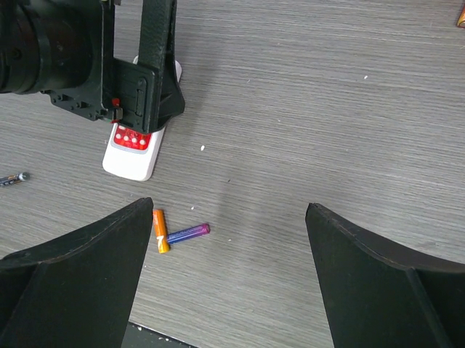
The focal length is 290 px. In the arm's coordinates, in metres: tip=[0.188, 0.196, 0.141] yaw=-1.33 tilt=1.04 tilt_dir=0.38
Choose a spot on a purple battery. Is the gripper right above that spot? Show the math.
Purple battery: at (197, 231)
Spot straight below the gripper: (261, 211)
Gap right in the image ≈ -0.060 m
Gap up in the image ≈ -0.020 m
Image right, in the arm's axes = (cos(yaw), sin(yaw)) = (cos(-1.33), sin(-1.33)) = (0.238, -0.971)
Image up, in the arm's axes = (-sin(yaw), cos(yaw)) = (0.971, 0.238)
Move = gap right × image right + gap up × image up = -0.060 × (0.238, -0.971) + (-0.020) × (0.971, 0.238) = (-0.034, 0.053) m
Target = tip + move = (0.188, 0.196) + (-0.034, 0.053) = (0.154, 0.249) m
Length of the move = √((-0.034)² + 0.053²) = 0.063 m
Lined up (within 0.02 m)? 0.063 ≥ 0.02, so no
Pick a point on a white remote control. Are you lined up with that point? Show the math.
White remote control: at (129, 159)
Spot straight below the gripper: (261, 211)
Gap right in the image ≈ -0.131 m
Gap up in the image ≈ 0.052 m
Image right, in the arm's axes = (cos(yaw), sin(yaw)) = (cos(-1.33), sin(-1.33)) = (0.238, -0.971)
Image up, in the arm's axes = (-sin(yaw), cos(yaw)) = (0.971, 0.238)
Move = gap right × image right + gap up × image up = -0.131 × (0.238, -0.971) + 0.052 × (0.971, 0.238) = (0.019, 0.140) m
Target = tip + move = (0.188, 0.196) + (0.019, 0.140) = (0.207, 0.336) m
Length of the move = √(0.019² + 0.140²) = 0.141 m
Lined up (within 0.02 m)? 0.141 ≥ 0.02, so no
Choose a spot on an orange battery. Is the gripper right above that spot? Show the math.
Orange battery: at (158, 219)
Spot straight below the gripper: (261, 211)
Gap right in the image ≈ -0.101 m
Gap up in the image ≈ -0.009 m
Image right, in the arm's axes = (cos(yaw), sin(yaw)) = (cos(-1.33), sin(-1.33)) = (0.238, -0.971)
Image up, in the arm's axes = (-sin(yaw), cos(yaw)) = (0.971, 0.238)
Move = gap right × image right + gap up × image up = -0.101 × (0.238, -0.971) + (-0.009) × (0.971, 0.238) = (-0.033, 0.096) m
Target = tip + move = (0.188, 0.196) + (-0.033, 0.096) = (0.155, 0.292) m
Length of the move = √((-0.033)² + 0.096²) = 0.102 m
Lined up (within 0.02 m)? 0.102 ≥ 0.02, so no
